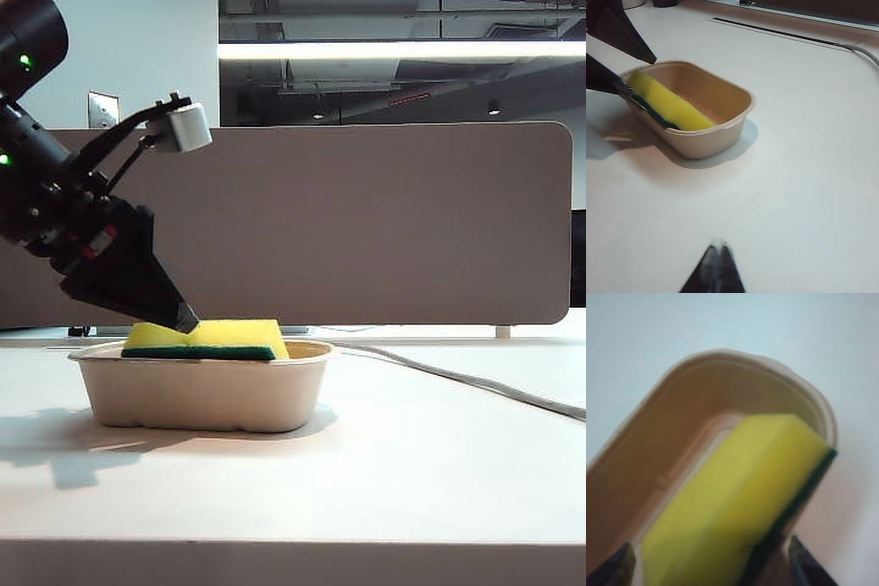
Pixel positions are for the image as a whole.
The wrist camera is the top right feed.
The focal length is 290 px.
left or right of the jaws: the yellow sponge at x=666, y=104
left
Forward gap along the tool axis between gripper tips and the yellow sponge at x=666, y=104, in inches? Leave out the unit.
9
